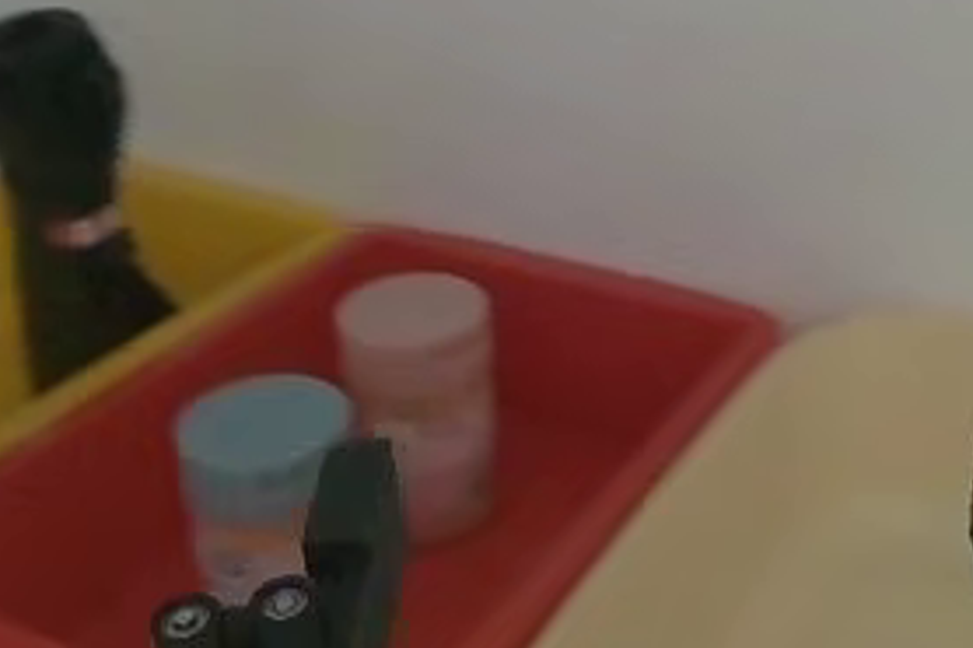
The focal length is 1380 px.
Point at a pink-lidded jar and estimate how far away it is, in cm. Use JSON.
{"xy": [421, 327], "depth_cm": 45.1}
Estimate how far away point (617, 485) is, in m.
0.390
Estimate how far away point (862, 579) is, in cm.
45.0
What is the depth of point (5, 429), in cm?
41.5
